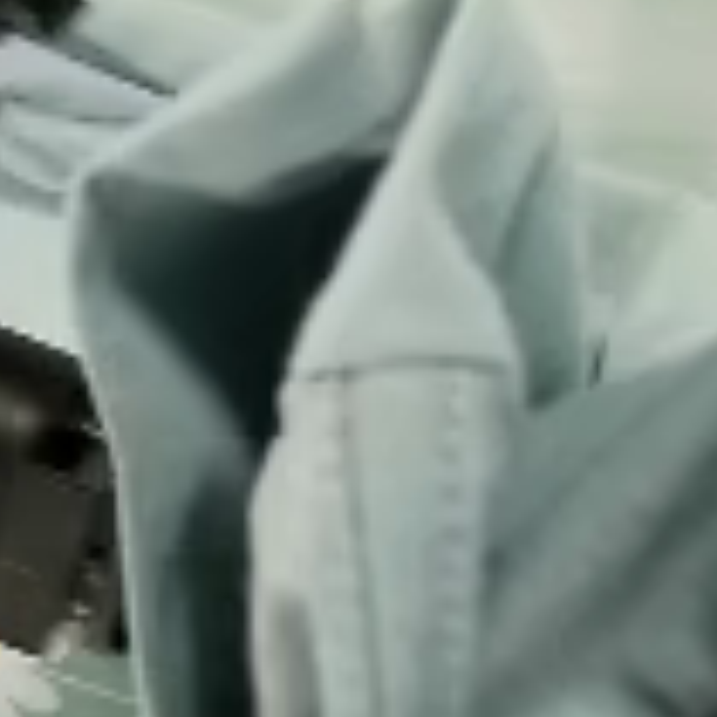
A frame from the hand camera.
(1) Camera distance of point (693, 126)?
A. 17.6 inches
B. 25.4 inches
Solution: A. 17.6 inches
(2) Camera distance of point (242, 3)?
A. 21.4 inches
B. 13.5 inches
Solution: A. 21.4 inches
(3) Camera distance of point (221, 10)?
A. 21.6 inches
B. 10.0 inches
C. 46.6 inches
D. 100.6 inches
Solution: A. 21.6 inches
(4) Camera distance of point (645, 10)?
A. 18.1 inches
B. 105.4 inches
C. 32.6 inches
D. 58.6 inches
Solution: A. 18.1 inches
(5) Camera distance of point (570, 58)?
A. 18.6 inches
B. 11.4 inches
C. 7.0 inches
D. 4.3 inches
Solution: A. 18.6 inches
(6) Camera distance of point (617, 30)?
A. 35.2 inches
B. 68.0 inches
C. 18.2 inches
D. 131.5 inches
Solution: C. 18.2 inches
